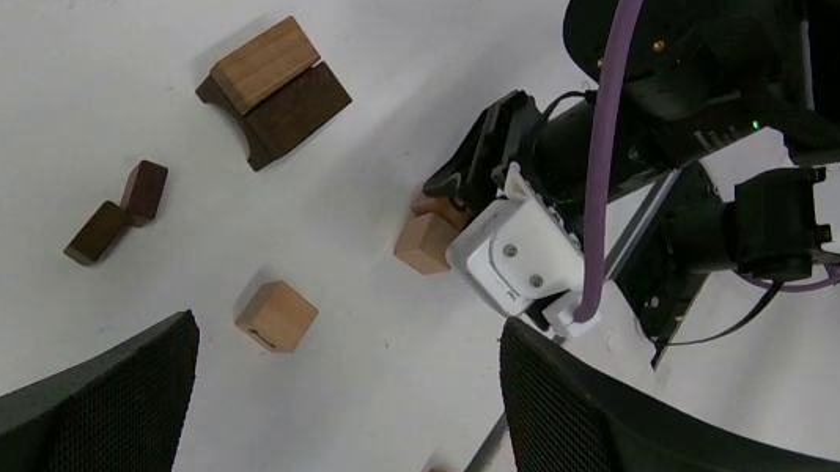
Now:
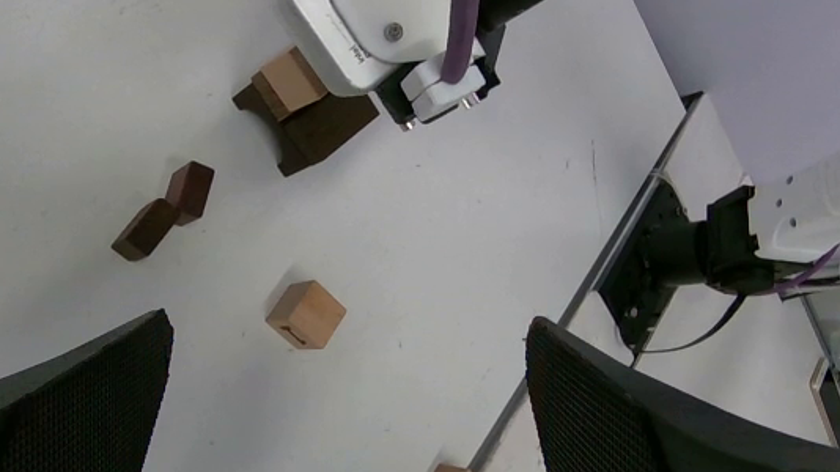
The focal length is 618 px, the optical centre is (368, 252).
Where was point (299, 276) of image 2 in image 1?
[271, 275]
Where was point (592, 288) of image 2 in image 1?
[608, 277]
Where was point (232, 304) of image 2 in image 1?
[197, 307]
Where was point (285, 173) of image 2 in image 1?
[255, 168]
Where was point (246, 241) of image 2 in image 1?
[212, 241]
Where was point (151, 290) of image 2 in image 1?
[109, 295]
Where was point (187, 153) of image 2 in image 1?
[145, 150]
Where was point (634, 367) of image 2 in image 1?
[656, 360]
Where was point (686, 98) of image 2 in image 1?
hidden
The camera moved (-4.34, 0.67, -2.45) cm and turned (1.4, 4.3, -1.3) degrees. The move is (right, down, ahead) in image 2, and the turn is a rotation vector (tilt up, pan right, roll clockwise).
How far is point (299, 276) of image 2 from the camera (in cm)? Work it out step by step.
Match in image 1: (271, 275)
Lens distortion: small
Corrected for the turn = (271, 275) rotated by (-1.4, -4.3, 1.3) degrees = (222, 288)
Parallax in x = 222 - 299 = -77 px
Pixels from centre = 222 - 368 = -146 px
Depth = (focal length * move right - pixels from centre * move ahead) / parallax = (618 * (-4.34) - (-146) * (-2.45)) / (-77) = (-2682.12 - 357.7) / (-77) = -3039.82 / (-77) = 39.5 cm
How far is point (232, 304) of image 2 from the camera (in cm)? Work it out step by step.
Match in image 1: (197, 307)
Lens distortion: small
Corrected for the turn = (197, 307) rotated by (-1.4, -4.3, 1.3) degrees = (144, 319)
Parallax in x = 144 - 232 = -88 px
Pixels from centre = 144 - 368 = -224 px
Depth = (focal length * move right - pixels from centre * move ahead) / parallax = (618 * (-4.34) - (-224) * (-2.45)) / (-88) = (-2682.12 - 548.8) / (-88) = -3230.92 / (-88) = 36.7 cm
